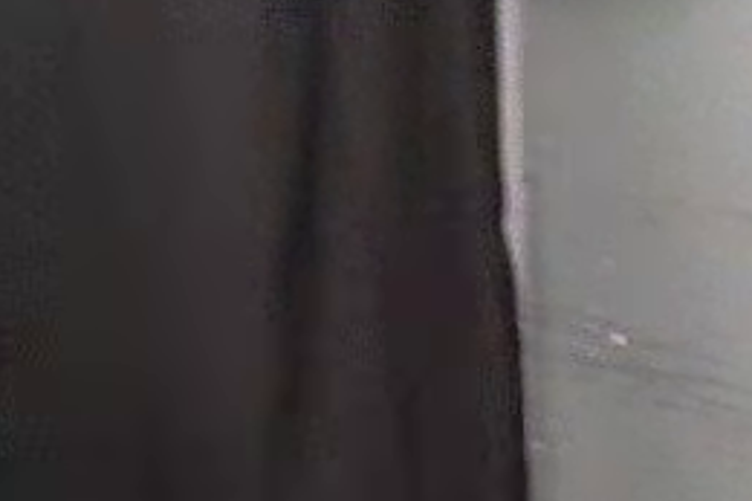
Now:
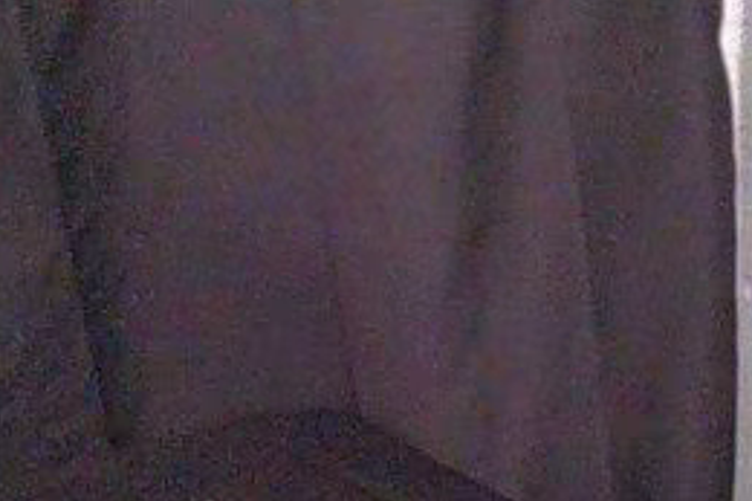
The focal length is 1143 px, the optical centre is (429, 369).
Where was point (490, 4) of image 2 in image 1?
[297, 195]
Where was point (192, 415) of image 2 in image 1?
out of view
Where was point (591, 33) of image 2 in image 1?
[391, 220]
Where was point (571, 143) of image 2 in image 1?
[374, 317]
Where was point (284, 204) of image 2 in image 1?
[104, 380]
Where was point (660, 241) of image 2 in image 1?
[458, 406]
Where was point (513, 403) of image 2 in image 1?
out of view
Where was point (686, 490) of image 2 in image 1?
out of view
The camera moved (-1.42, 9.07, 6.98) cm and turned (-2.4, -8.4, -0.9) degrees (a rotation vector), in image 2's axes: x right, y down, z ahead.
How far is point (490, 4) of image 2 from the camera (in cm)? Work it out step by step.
Match in image 1: (297, 195)
Lens distortion: small
Without the rotation = (297, 195) rotated by (2.4, 8.4, 0.9) degrees = (468, 146)
Parallax in y = 146 - 4 = 142 px
Pixels from centre = 146 - 369 = -223 px
Depth = (focal length * move down - pixels from centre * move ahead) / parallax = (1143 * 9.07 - (-223) * 6.98) / 142 = (10367.01 - (-1556.54)) / 142 = 11923.55 / 142 = 84.0 cm
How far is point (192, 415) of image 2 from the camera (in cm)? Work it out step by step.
Match in image 1: out of view, so can't triangulate
Depth by eye ~ 88.0 cm
